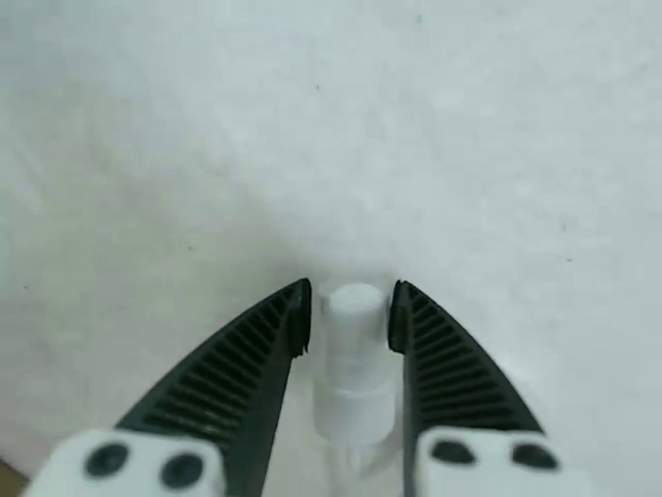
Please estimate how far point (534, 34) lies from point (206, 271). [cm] 10.7
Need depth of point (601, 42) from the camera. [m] 0.111
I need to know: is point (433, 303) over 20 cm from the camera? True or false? false
